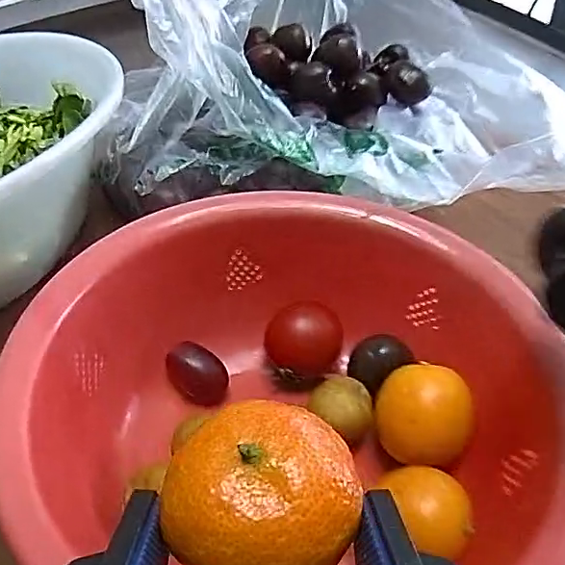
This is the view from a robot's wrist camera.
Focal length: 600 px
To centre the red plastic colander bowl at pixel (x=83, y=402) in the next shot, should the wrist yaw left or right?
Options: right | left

left

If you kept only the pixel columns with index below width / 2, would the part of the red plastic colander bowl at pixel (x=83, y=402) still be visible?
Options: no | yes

yes

